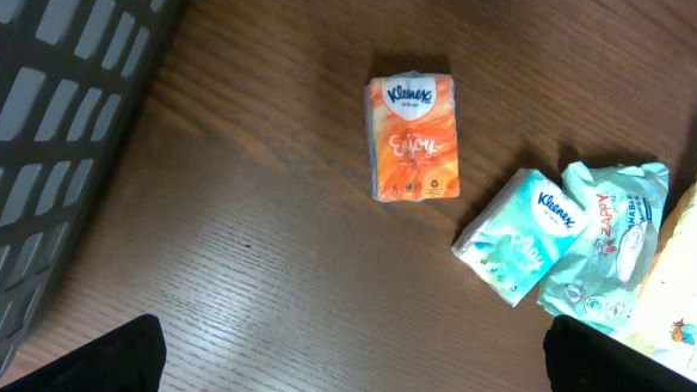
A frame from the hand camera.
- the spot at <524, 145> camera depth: 26.6 centimeters
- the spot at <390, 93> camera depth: 22.8 centimeters
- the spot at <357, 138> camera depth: 25.7 centimeters
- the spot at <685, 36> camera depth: 26.9 centimeters
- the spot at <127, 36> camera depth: 17.9 centimeters
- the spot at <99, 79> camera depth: 17.2 centimeters
